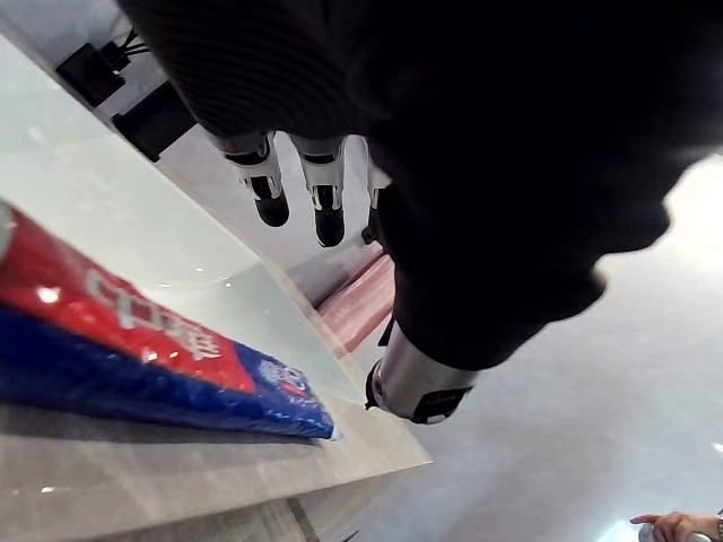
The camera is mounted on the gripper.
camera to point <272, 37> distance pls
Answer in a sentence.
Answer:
Point <272, 37> has a depth from the camera of 6.2 cm.
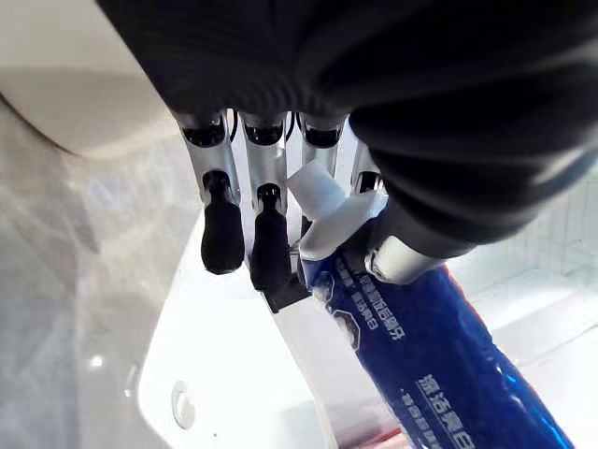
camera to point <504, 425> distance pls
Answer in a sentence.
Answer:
Point <504, 425> has a depth from the camera of 8.0 cm.
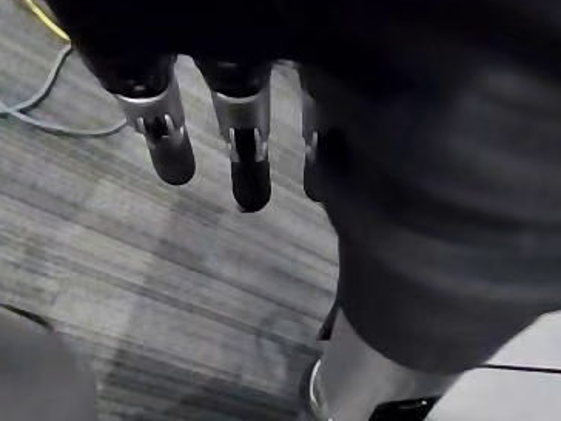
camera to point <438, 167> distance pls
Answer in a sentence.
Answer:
Point <438, 167> has a depth from the camera of 6.8 cm.
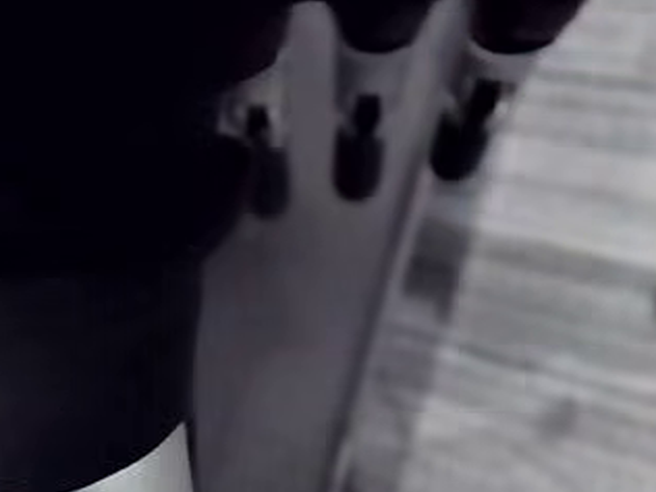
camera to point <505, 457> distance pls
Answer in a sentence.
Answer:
Point <505, 457> has a depth from the camera of 57.8 cm.
